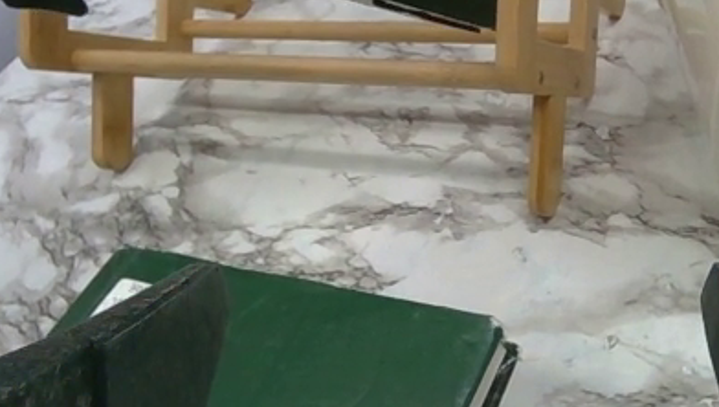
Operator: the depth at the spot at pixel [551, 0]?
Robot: 23.4 inches
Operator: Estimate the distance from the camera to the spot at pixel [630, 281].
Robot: 16.3 inches
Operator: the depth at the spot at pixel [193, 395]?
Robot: 5.5 inches
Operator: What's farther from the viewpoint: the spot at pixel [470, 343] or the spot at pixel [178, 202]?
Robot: the spot at pixel [178, 202]
